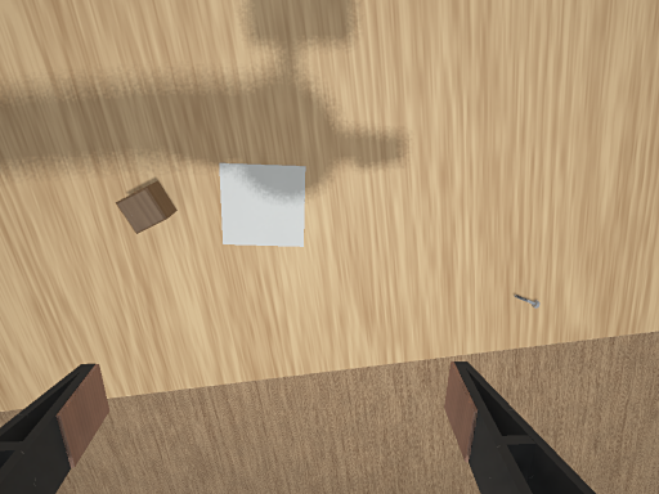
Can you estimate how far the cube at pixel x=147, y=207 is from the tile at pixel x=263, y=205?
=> My estimate is 0.088 metres.
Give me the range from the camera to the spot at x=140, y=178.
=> It's 0.341 metres away.
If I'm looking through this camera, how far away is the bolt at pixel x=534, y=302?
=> Approximately 0.383 metres.
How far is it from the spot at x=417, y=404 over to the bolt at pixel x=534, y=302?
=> Estimated: 1.050 metres.
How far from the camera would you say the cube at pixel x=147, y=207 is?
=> It's roughly 0.321 metres from the lens.
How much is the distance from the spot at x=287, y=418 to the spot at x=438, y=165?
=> It comes to 1.185 metres.
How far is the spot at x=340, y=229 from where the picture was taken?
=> Estimated at 0.360 metres.
